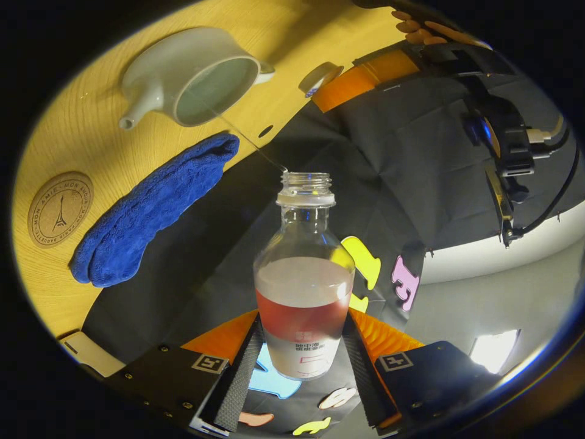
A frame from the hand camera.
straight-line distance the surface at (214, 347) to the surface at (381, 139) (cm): 93.4
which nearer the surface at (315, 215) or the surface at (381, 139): surface at (315, 215)
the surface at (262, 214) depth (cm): 50.8
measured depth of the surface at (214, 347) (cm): 7.5
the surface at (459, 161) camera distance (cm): 70.4
